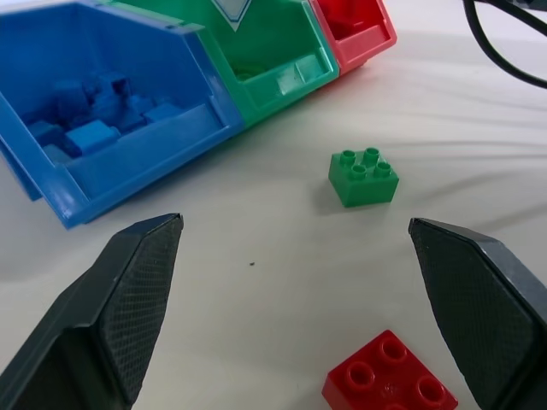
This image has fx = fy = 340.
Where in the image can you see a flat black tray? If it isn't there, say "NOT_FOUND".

NOT_FOUND

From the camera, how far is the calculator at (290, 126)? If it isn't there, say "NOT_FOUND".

NOT_FOUND

